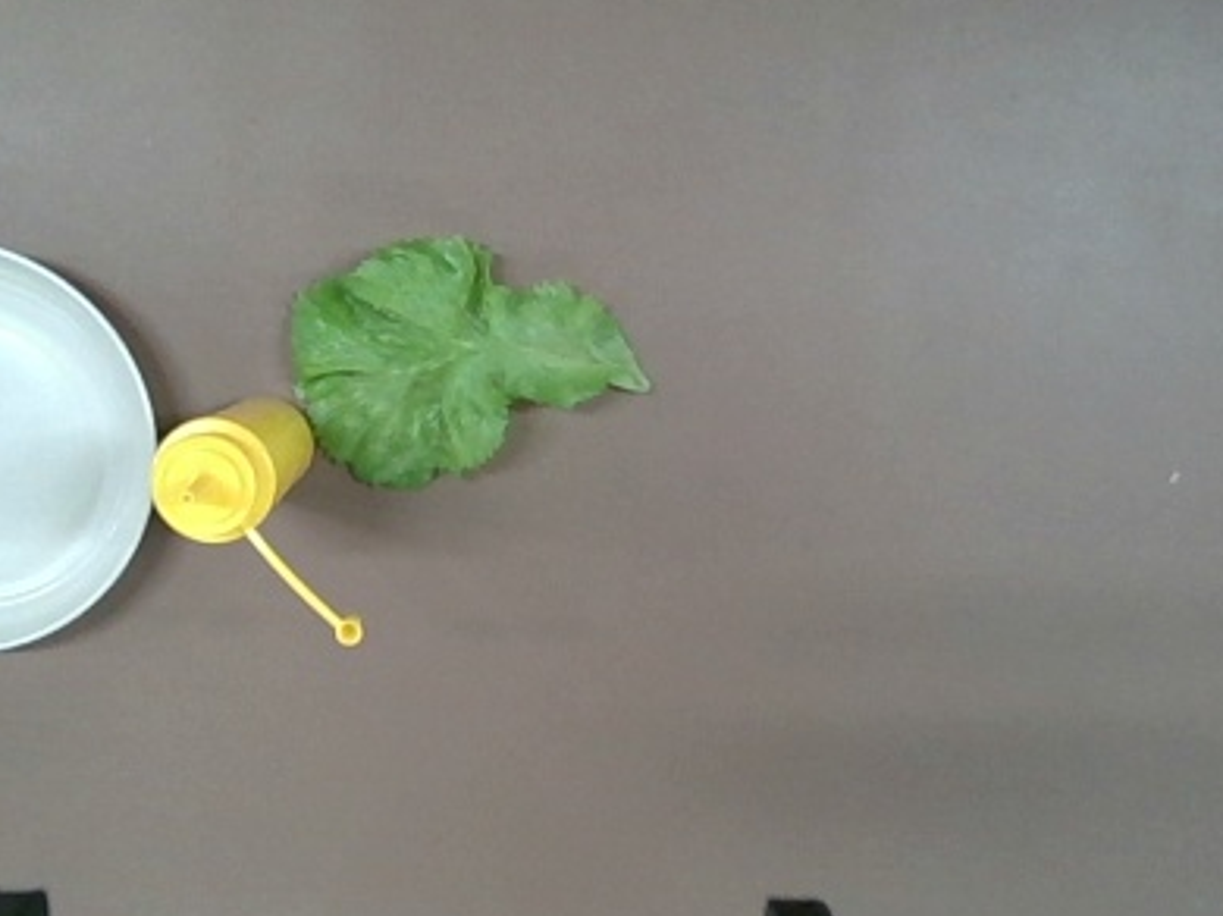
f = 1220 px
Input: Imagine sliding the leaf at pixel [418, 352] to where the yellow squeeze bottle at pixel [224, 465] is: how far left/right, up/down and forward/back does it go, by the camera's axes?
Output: Left 63 millimeters, then down 56 millimeters, then back 133 millimeters.
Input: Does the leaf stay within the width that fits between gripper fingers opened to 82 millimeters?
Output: No.
